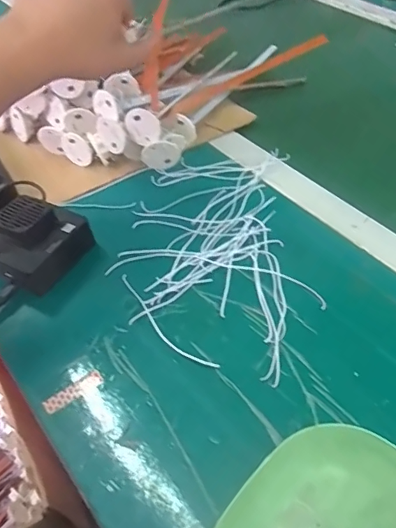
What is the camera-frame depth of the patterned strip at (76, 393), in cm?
35.7
